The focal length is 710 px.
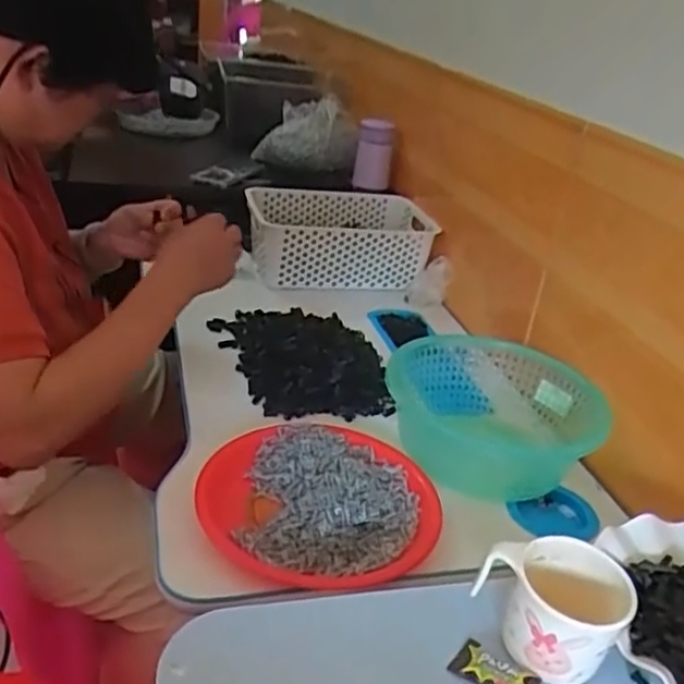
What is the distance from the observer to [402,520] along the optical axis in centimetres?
69.4

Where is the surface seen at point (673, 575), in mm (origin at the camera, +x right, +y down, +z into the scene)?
(259, 182, 558)

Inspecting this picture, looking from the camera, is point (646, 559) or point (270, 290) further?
point (270, 290)

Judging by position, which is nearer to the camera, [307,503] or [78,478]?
[307,503]

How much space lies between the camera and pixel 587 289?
2.943ft

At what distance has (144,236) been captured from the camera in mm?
939

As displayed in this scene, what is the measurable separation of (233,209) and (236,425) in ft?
2.049

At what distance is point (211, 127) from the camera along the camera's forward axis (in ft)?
5.636

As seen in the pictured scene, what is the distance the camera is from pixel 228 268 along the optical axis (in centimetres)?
80.3

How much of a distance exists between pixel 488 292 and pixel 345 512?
534 mm

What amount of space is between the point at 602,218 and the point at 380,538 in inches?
18.02

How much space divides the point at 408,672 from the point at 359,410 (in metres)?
0.429

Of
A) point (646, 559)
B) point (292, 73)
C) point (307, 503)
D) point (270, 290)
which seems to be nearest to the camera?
point (646, 559)

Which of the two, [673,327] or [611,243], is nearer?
[673,327]

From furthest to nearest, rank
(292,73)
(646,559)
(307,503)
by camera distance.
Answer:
(292,73), (307,503), (646,559)

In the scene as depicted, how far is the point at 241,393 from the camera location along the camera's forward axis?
908 mm

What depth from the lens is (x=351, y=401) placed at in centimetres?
88.3

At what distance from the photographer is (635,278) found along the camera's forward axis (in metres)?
0.799

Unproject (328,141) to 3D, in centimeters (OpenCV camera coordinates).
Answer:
(-2.6, -38.8, 137.8)

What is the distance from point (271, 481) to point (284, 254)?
0.522m

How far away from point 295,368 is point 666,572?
478 millimetres

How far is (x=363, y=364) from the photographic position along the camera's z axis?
95.0 cm

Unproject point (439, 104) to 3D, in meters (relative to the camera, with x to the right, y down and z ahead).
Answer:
(0.164, -0.400, 1.199)
